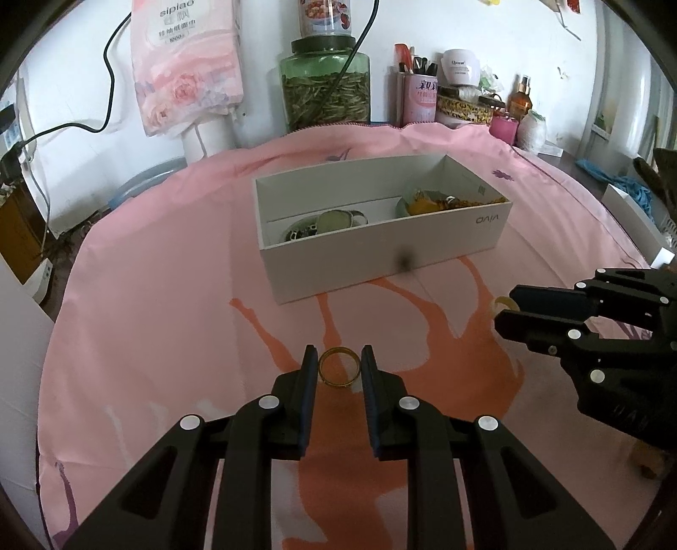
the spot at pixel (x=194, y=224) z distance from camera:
22.5 centimetres.
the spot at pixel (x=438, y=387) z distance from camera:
12.5 centimetres.
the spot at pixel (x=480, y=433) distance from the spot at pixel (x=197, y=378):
14.4 centimetres.
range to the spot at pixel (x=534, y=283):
16.7 centimetres.
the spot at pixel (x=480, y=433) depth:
6.0 centimetres.
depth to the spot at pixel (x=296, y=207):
21.6 centimetres.
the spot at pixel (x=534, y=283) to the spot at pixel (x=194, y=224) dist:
31.2 centimetres.
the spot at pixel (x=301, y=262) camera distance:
14.3 centimetres.
